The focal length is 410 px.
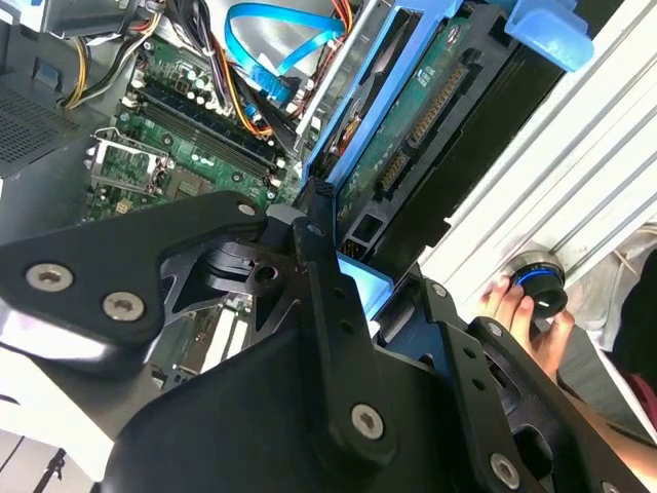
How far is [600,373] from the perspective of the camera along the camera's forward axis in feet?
5.82

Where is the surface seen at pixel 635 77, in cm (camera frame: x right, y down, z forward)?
(28.5, -15.4, 37.1)

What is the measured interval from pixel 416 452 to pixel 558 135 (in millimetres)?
421

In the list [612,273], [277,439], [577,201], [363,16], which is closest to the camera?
[277,439]

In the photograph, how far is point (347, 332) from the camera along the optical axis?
0.264 ft

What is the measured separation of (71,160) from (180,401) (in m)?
0.37

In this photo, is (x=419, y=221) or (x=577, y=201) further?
(x=577, y=201)

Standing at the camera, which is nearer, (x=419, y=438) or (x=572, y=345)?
(x=419, y=438)

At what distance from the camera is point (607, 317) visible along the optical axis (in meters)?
0.75

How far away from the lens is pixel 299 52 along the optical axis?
0.30 metres

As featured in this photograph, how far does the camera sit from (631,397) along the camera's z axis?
851mm

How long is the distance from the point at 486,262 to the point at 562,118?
0.574 ft

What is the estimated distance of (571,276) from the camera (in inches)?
19.27

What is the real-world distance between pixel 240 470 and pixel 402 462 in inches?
1.07

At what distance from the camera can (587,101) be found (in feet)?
1.26

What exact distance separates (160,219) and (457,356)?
0.235 feet

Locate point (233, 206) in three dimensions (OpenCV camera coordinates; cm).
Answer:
(-2.4, -1.0, 10.6)

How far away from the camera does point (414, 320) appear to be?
0.12 m

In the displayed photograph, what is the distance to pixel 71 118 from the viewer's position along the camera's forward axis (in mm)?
361

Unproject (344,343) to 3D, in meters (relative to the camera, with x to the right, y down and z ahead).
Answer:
(0.003, 0.018, 0.076)

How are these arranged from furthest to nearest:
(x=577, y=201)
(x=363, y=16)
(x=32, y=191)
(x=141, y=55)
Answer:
(x=577, y=201) → (x=141, y=55) → (x=32, y=191) → (x=363, y=16)

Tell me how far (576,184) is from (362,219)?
0.40 metres

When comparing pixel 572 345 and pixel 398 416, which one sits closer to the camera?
pixel 398 416
